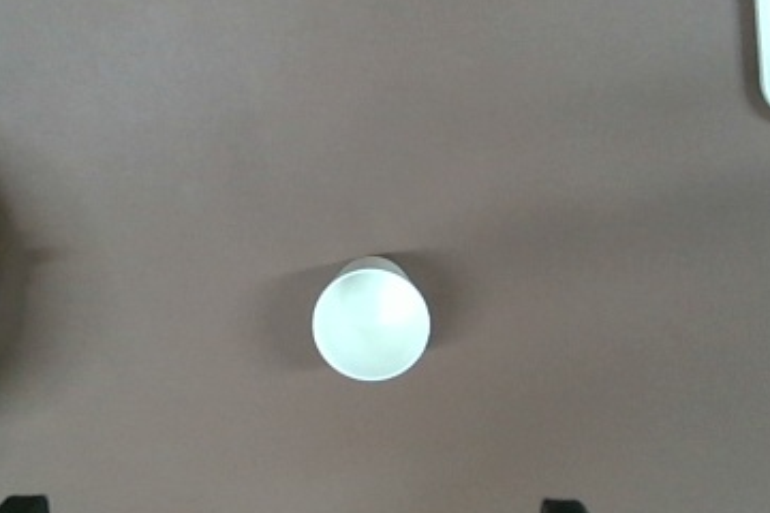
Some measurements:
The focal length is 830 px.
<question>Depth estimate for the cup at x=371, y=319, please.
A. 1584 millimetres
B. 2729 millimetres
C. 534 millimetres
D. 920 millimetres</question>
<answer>C. 534 millimetres</answer>
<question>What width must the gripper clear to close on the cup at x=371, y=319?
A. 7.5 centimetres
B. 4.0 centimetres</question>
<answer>A. 7.5 centimetres</answer>
